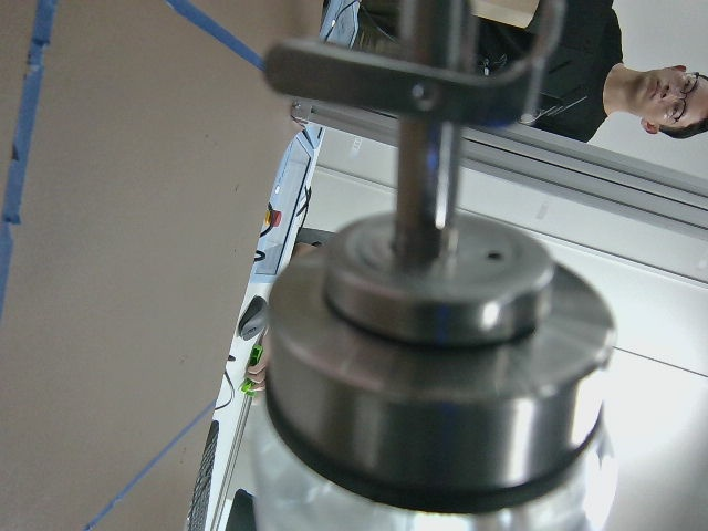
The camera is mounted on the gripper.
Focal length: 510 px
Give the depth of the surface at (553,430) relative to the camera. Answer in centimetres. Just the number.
13.9
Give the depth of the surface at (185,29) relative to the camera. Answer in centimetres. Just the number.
32.7
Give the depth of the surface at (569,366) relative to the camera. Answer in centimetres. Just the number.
14.1
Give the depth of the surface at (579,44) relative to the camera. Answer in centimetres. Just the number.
110.3
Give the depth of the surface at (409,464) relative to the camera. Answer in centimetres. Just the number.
13.3
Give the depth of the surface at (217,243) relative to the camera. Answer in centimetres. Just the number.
50.1
